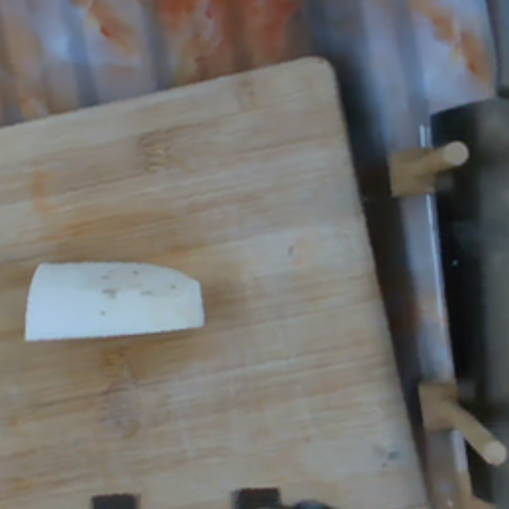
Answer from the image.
Operator: If someone blew on the white radish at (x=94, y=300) from the side facing the middle of the photo, which way would it drift in the image, right or left?
Robot: left
Operator: On which side should I place a label so it stays clear of the white radish, left or right?
Robot: right
